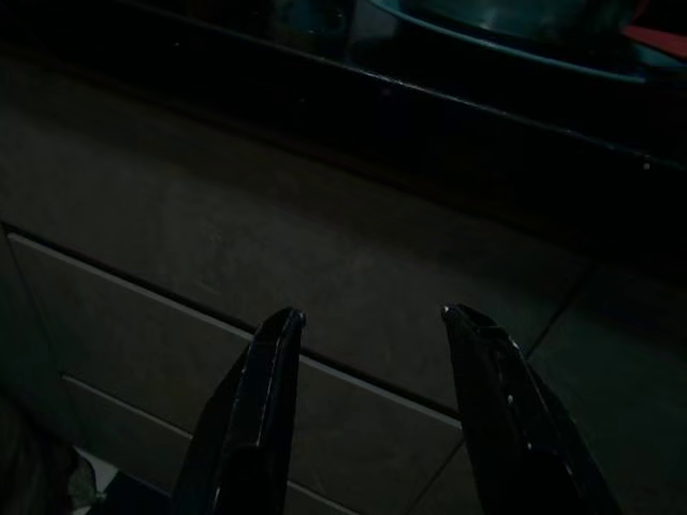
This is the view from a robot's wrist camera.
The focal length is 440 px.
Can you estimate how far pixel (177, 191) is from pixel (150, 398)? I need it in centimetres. 30.2 cm
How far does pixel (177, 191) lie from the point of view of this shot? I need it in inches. 11.8 in
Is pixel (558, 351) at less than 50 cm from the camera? yep
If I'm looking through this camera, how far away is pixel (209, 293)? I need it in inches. 13.8 in
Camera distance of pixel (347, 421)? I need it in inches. 15.1 in
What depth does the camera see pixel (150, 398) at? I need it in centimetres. 49.2 cm
